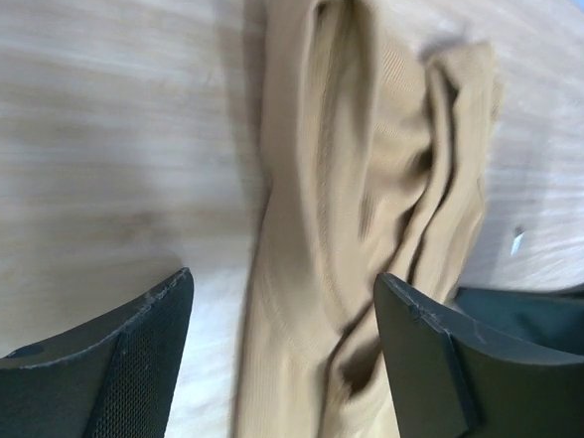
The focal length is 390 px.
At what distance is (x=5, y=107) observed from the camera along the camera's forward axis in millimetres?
107

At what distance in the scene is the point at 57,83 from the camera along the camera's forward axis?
11.3 cm

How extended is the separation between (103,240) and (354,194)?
0.10 metres

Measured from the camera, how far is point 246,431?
0.18m

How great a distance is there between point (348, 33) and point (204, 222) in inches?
3.65

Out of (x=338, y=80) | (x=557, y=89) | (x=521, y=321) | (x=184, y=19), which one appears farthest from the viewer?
(x=557, y=89)

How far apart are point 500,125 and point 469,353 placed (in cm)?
24.4

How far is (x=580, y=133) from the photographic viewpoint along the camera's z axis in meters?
0.36

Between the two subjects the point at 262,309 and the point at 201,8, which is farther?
the point at 262,309

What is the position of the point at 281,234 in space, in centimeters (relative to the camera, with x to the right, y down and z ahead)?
(-0.4, 0.7, 16.0)

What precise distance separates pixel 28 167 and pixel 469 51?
8.22 inches

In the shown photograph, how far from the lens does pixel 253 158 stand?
0.16 metres

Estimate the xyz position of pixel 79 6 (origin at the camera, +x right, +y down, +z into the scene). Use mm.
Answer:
(-61, -61, 113)

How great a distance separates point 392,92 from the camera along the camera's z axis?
187 millimetres

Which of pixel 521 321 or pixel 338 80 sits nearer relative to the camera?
pixel 338 80

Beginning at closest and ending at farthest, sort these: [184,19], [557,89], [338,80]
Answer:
1. [184,19]
2. [338,80]
3. [557,89]

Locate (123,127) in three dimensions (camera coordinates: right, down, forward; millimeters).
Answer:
(-54, -29, 126)

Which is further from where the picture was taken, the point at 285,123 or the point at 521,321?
the point at 521,321

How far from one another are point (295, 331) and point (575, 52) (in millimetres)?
332

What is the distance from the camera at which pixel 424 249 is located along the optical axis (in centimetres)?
22.1

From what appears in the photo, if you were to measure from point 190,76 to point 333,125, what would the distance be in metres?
0.06

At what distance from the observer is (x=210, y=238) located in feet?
0.50

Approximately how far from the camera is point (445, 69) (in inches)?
7.92
